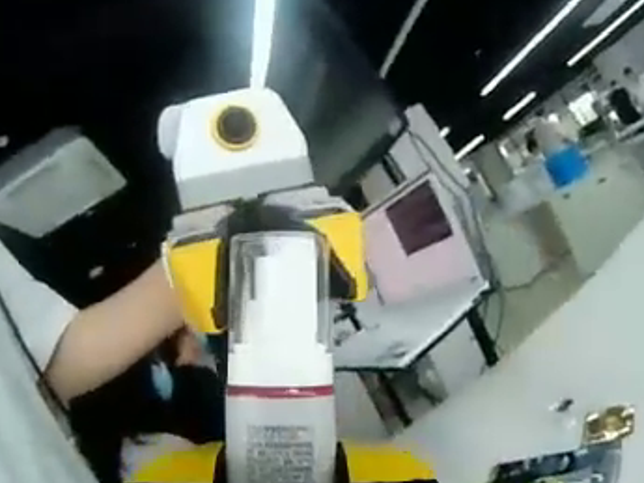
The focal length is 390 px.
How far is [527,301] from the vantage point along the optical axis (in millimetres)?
3056

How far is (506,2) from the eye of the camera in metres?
3.436

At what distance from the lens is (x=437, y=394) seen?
6.330ft

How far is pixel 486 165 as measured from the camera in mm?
4888

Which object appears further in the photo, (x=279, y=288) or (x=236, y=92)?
(x=236, y=92)

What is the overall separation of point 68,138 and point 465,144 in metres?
4.761

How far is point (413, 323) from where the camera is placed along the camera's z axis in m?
0.721

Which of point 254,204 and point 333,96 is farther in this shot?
point 333,96

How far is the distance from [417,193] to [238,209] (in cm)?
60.2

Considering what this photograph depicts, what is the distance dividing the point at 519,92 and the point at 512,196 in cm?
200.6

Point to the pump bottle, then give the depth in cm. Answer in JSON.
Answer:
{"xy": [279, 441], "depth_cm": 9.4}

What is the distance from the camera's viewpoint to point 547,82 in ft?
13.551

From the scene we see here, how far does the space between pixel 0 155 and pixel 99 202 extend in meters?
0.911

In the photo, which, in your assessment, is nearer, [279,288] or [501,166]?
[279,288]

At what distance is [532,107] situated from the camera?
14.496ft

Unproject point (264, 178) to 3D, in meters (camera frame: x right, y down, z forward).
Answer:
(-0.032, -0.036, 0.221)

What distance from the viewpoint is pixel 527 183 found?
3113 millimetres

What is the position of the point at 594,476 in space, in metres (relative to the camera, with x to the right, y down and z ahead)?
(0.263, 0.207, 0.254)
